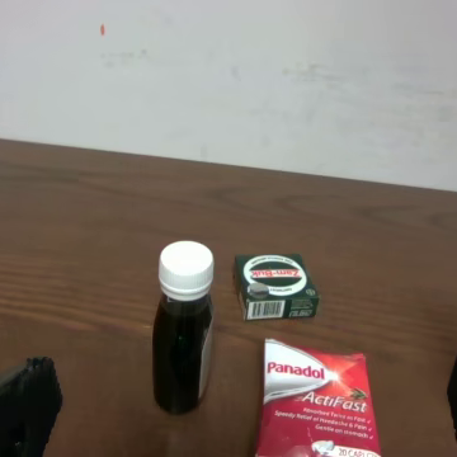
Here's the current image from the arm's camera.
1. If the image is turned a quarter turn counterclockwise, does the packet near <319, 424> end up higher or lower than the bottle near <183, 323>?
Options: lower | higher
higher
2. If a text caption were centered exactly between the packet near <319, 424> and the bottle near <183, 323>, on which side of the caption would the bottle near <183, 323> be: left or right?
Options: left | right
left
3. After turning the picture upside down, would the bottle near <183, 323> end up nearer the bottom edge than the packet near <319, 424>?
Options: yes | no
yes
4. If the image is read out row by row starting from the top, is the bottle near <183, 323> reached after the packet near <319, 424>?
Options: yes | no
no
